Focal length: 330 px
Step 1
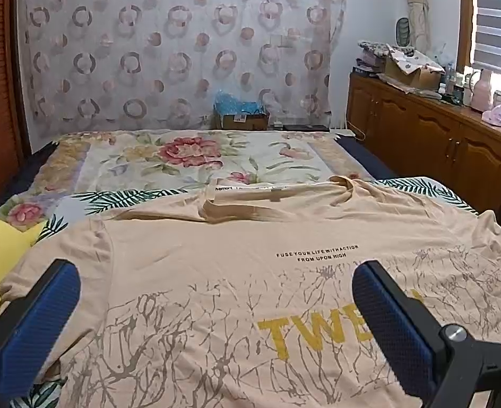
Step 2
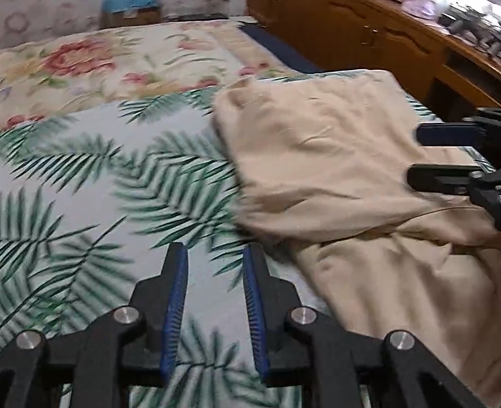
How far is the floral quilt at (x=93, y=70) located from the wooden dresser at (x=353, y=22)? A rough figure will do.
~1223mm

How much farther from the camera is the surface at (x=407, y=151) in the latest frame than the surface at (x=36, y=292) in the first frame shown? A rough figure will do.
241mm

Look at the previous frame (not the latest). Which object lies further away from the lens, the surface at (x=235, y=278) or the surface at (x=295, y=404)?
The surface at (x=235, y=278)

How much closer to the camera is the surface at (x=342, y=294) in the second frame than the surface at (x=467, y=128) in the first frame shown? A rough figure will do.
1088mm

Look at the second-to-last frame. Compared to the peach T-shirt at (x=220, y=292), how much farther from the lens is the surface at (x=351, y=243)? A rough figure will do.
~85mm

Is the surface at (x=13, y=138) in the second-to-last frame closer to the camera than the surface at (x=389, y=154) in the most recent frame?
No

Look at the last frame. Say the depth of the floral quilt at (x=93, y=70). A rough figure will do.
~902mm

